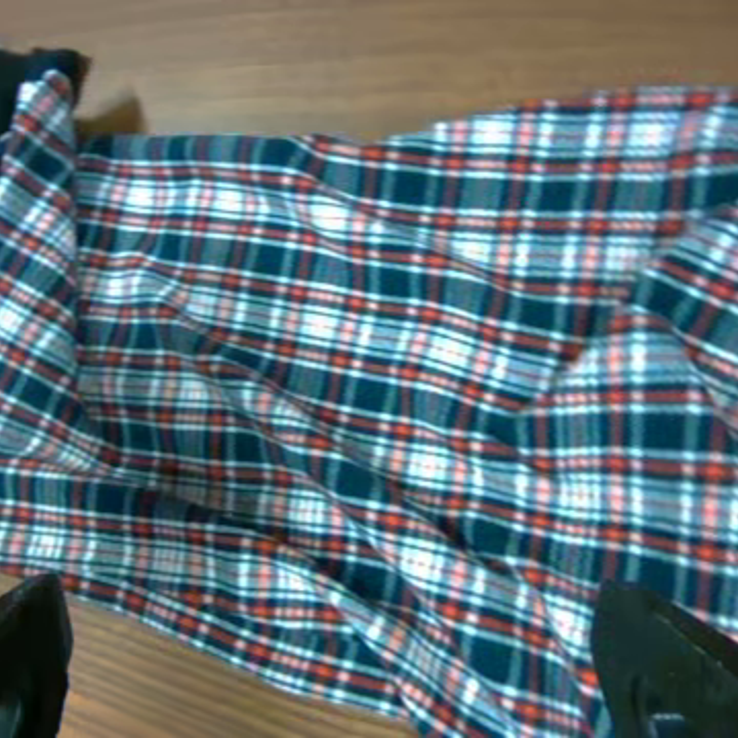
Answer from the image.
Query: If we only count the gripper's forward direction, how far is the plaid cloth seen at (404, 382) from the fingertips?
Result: around 29.2 centimetres
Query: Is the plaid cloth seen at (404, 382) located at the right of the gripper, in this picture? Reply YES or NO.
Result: YES
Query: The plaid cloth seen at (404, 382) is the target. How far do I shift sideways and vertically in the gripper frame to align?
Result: 3.3 centimetres to the right, 10.5 centimetres down
